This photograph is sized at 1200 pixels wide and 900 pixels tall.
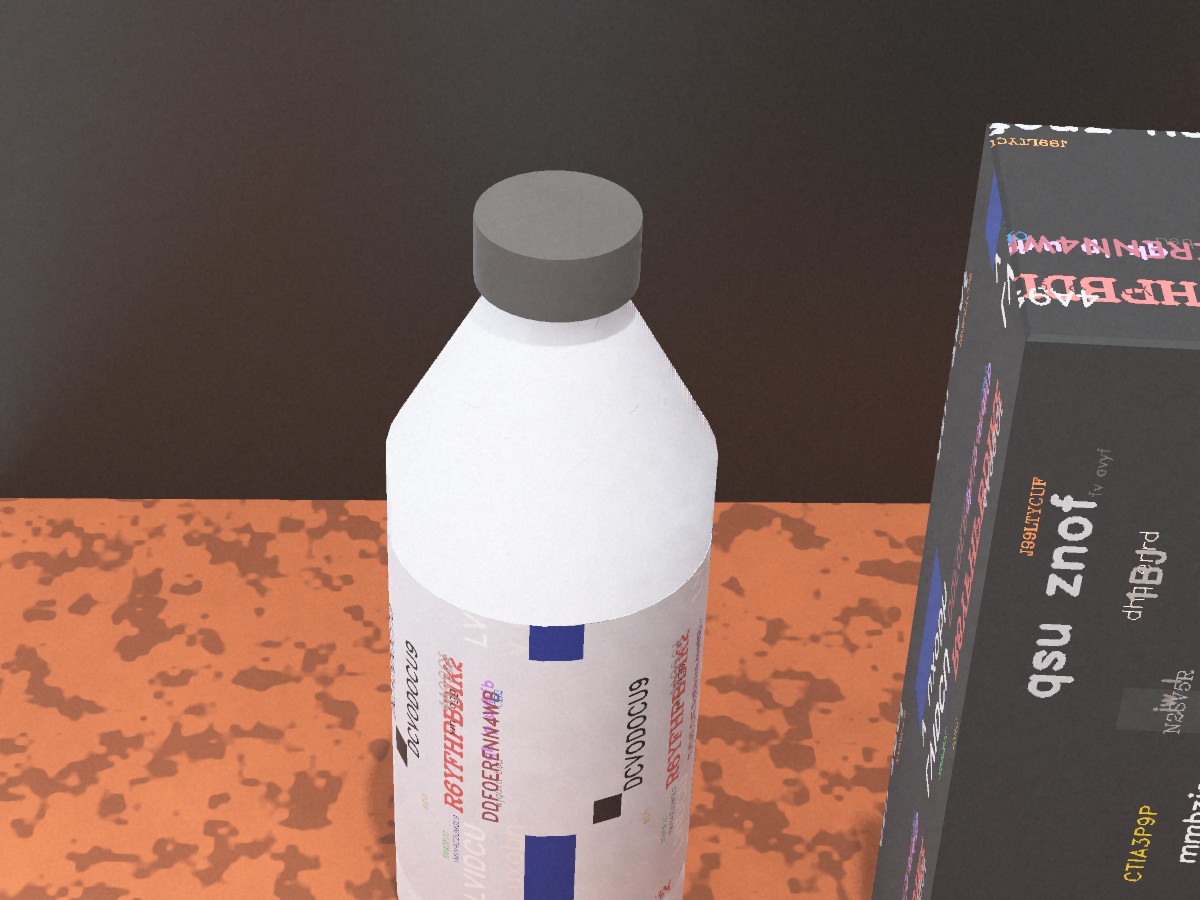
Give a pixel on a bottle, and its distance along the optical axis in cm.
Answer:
(548,571), 43.8 cm

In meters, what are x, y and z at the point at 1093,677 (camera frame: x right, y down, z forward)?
(0.077, 0.036, 0.380)

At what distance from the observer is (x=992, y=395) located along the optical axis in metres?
0.370

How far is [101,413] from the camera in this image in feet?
2.023

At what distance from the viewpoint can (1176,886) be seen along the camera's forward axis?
1.337ft

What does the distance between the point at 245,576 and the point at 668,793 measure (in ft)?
0.535

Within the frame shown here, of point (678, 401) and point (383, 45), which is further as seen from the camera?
point (383, 45)

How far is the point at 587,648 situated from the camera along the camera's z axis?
45.0cm

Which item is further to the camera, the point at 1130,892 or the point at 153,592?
the point at 153,592

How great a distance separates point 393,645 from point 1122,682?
15.8cm

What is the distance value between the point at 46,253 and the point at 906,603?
0.230 metres

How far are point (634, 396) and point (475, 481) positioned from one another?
33 mm

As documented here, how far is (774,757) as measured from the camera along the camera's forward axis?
565mm

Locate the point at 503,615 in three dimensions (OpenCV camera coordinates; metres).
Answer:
(-0.018, 0.030, 0.445)

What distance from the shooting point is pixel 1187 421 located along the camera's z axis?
1.145ft

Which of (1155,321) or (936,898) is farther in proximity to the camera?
(936,898)

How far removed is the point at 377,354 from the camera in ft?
1.995

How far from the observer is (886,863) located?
1.567 feet
